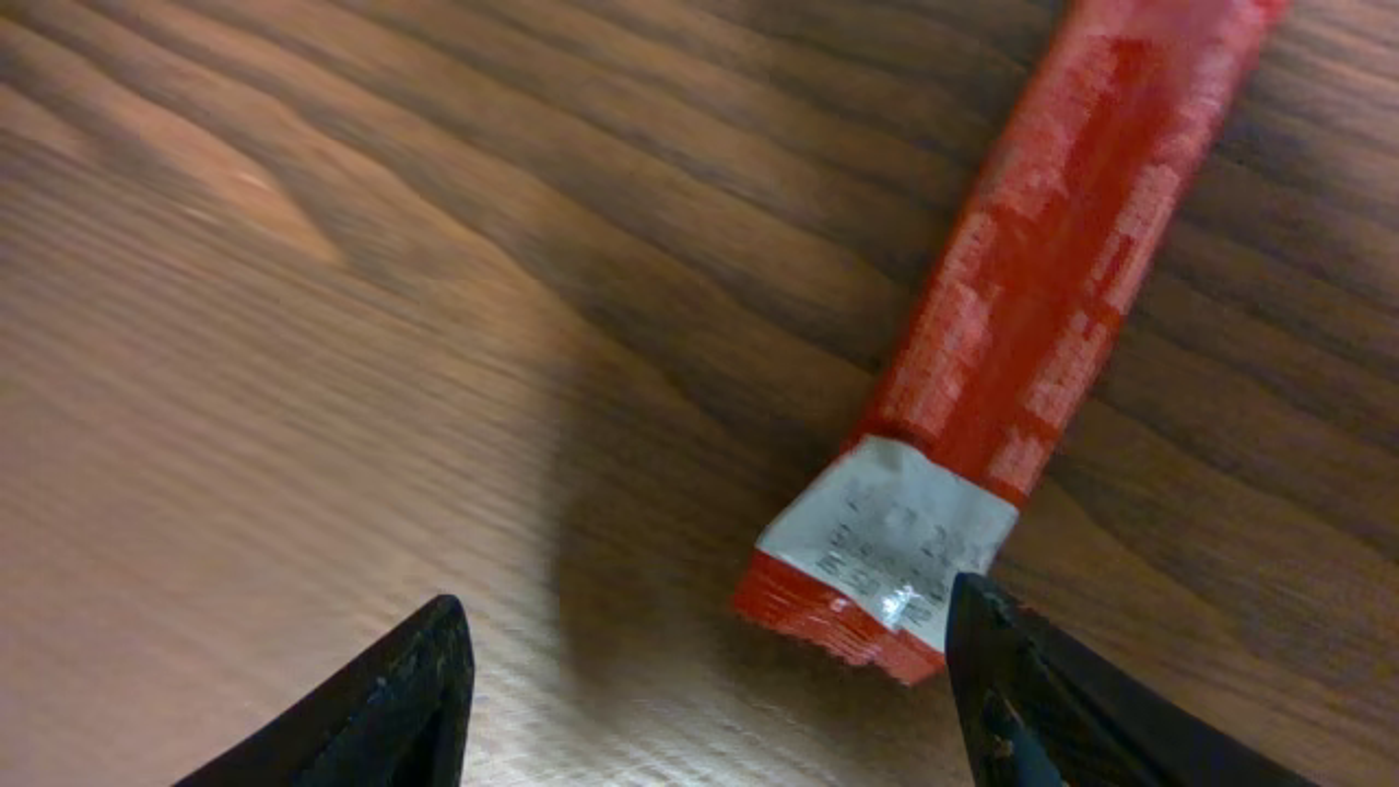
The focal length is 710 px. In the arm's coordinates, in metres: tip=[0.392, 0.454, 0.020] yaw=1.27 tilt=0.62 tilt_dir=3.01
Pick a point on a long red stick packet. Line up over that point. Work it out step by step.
Long red stick packet: at (901, 521)
Spot straight below the gripper: (708, 627)
Error right in the picture: about 0.029 m
Error up in the picture: about 0.017 m
Picture right, in the arm's axes = (cos(yaw), sin(yaw)) = (cos(1.27), sin(1.27)) = (0.296, 0.955)
Picture up, in the arm's axes = (-sin(yaw), cos(yaw)) = (-0.955, 0.296)
Move = error right * picture right + error up * picture up = 0.029 * (0.296, 0.955) + 0.017 * (-0.955, 0.296) = (-0.008, 0.033) m
Target = tip + move = (0.392, 0.454) + (-0.008, 0.033) = (0.384, 0.487) m
Length of the move = sqrt((-0.008)^2 + 0.033^2) = 0.034 m
Lined up already (within 0.02 m)? 0.034 >= 0.02, so no
